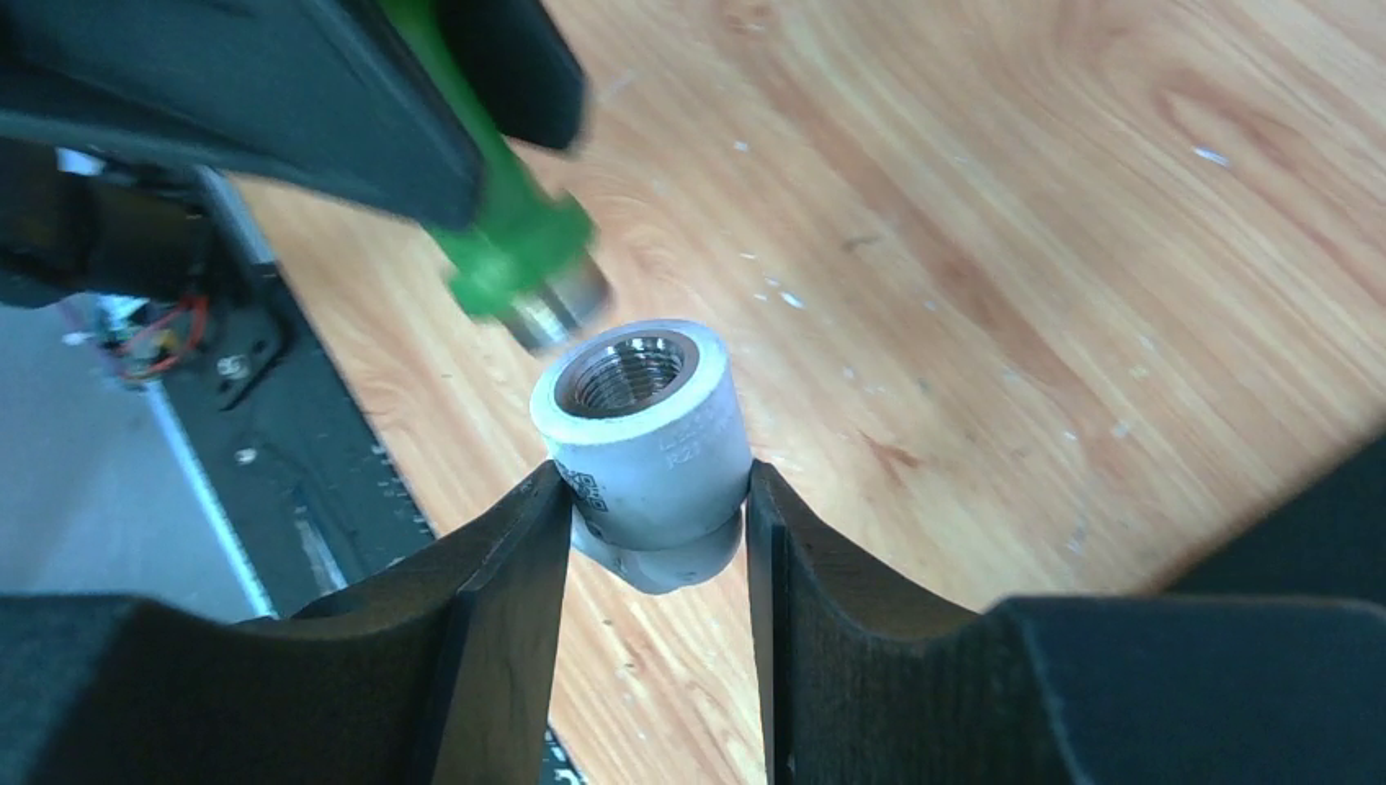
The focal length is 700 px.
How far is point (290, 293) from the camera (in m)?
0.40
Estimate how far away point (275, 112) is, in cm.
9.4
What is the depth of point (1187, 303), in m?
0.24
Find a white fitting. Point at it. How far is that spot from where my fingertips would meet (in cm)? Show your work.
Where the fingertips would meet: at (658, 481), depth ≈ 14.9 cm
White fitting: at (666, 465), depth ≈ 11.8 cm
Forward = object depth − fingertip depth = 11.8 − 14.9 = -3.1 cm
Right of the fingertips ≈ 0.2 cm
Down from the fingertips ≈ -0.7 cm
Distance = √(forward² + right² + down²) = √((-3.1)² + 0.2² + (-0.7)²) = 3.2 cm
